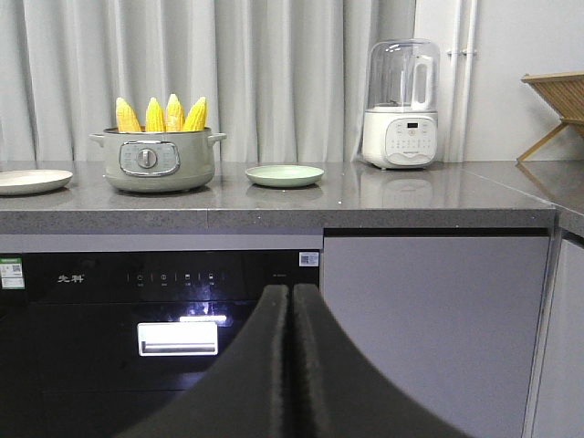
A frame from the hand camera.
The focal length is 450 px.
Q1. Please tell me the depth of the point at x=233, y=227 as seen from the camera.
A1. 88.2 centimetres

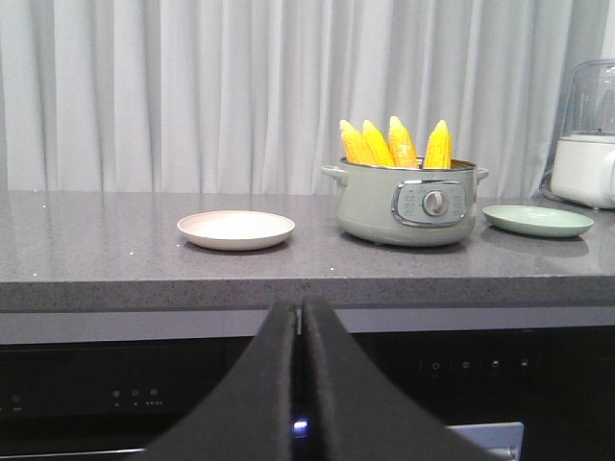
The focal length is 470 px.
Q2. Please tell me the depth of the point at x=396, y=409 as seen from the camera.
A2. 7.1 centimetres

